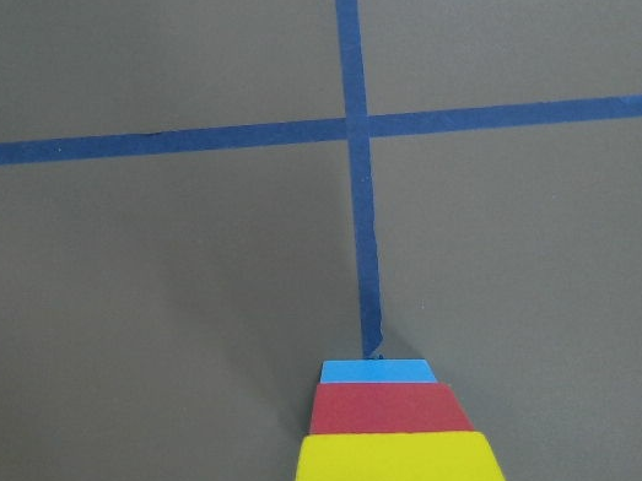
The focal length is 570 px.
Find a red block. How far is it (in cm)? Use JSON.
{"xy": [376, 407], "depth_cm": 18.8}
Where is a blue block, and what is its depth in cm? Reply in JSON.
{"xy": [338, 371], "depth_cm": 24.8}
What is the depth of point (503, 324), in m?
0.26
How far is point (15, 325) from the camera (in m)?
0.26
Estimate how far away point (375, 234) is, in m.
0.26
